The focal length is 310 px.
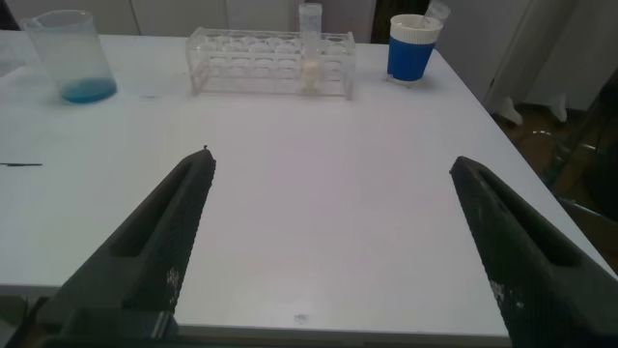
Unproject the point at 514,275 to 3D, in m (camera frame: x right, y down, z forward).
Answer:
(0.056, 0.026, 0.084)

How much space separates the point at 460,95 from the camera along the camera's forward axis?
1.606 ft

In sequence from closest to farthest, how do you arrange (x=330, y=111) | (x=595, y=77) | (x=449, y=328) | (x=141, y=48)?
(x=449, y=328) → (x=330, y=111) → (x=141, y=48) → (x=595, y=77)

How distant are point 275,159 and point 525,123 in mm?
1806

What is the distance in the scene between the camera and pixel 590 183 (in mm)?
1289

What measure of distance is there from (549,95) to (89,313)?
2213mm

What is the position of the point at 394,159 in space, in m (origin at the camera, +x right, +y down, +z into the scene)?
(0.102, -0.021, 0.364)

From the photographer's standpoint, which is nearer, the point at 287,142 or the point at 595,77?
the point at 287,142

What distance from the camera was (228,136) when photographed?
390 mm

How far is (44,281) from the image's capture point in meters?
0.236

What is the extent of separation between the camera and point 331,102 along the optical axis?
459mm

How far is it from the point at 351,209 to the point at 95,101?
399 millimetres

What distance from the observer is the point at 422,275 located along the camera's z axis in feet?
0.822

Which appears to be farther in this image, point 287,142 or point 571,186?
point 571,186

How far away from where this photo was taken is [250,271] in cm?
25.0

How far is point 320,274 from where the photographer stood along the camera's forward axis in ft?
0.816

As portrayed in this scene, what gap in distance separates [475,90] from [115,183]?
1.656m

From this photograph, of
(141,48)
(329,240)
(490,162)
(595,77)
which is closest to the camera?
(329,240)

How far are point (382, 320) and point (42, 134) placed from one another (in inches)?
17.40

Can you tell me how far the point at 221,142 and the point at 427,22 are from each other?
356 mm

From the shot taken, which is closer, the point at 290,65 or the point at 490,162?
the point at 490,162

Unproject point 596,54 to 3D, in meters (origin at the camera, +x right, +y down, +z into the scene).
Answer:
(1.446, -0.612, 1.548)

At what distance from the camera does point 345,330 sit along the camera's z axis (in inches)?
8.47
